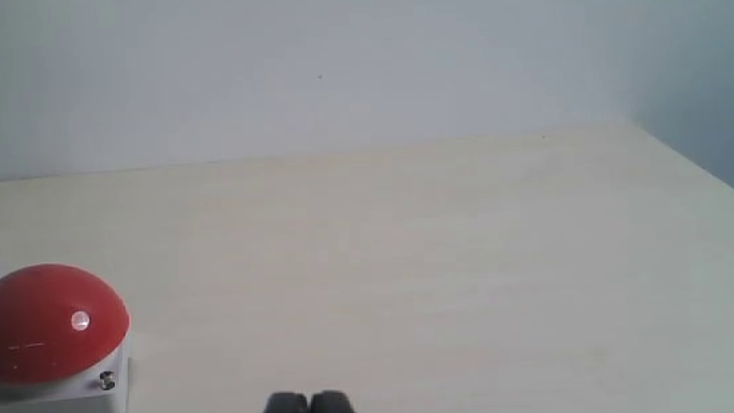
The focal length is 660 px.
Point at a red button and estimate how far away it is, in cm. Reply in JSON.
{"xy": [50, 320], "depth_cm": 35.8}
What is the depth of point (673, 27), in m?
0.674
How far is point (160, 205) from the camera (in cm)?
61.6
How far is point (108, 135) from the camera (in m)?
0.667
